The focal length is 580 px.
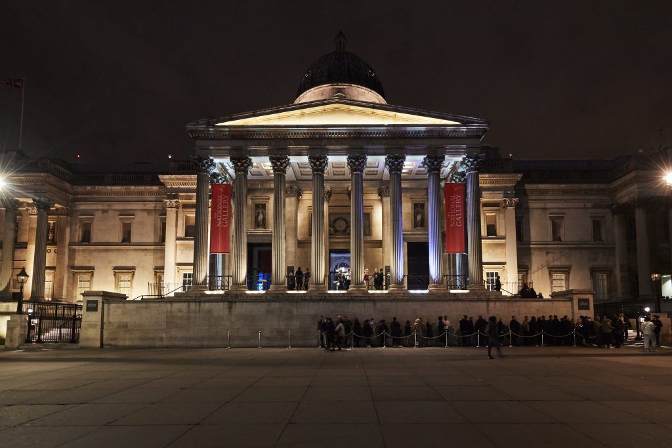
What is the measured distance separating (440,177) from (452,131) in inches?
147

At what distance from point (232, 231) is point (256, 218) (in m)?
2.66

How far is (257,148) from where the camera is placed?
37.8 meters

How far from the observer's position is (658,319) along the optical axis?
98.1 feet

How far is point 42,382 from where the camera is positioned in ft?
54.6

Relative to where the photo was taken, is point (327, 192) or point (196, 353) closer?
point (196, 353)

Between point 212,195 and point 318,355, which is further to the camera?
point 212,195

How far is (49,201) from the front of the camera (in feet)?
163

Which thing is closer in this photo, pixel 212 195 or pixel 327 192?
pixel 212 195

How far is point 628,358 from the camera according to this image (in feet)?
76.1

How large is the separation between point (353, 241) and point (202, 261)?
950 centimetres

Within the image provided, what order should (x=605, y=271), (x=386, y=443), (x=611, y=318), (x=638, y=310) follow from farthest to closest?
(x=605, y=271) > (x=638, y=310) > (x=611, y=318) > (x=386, y=443)

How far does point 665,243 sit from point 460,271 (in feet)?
77.7

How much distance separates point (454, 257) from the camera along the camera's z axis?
133 feet

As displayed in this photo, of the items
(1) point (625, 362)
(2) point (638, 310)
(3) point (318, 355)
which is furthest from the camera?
(2) point (638, 310)

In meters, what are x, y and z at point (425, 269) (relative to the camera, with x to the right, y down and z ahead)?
(6.88, 3.48, 44.88)

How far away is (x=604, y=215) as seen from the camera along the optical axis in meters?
52.4

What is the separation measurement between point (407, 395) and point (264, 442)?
5262 millimetres

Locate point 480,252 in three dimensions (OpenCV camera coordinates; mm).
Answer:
(9134, 1823, 36906)

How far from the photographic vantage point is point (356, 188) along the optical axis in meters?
37.3

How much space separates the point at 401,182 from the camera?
4541cm

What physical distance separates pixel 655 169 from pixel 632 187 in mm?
2223

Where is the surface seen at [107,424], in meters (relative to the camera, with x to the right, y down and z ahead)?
(-4.13, 3.62, 10.59)
